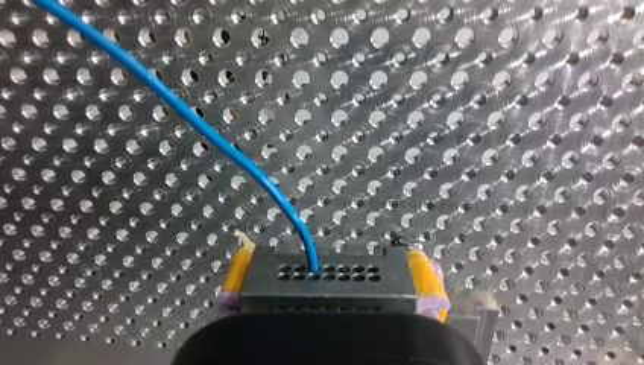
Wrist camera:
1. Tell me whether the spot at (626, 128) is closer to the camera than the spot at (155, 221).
yes
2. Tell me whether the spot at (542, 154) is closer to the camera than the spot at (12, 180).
yes
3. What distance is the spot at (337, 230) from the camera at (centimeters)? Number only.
27.5
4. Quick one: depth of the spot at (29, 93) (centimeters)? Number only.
25.8
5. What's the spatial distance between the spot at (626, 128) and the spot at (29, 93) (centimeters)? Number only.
32.0
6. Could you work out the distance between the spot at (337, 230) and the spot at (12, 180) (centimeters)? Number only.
20.4
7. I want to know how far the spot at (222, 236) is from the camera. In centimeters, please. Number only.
28.7
